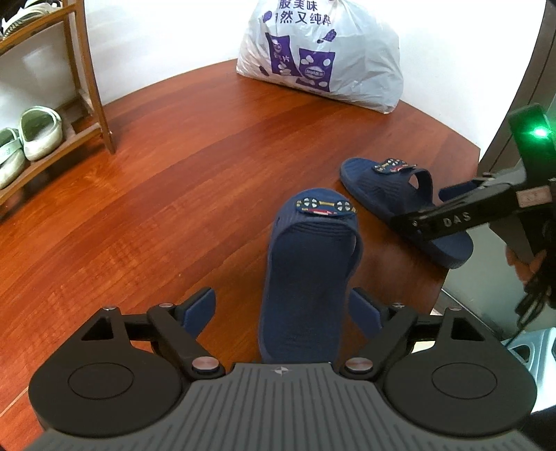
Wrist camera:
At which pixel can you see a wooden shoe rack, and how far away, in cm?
column 90, row 79, 23 cm
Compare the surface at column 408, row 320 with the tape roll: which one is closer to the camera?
I don't see any tape roll in this image.
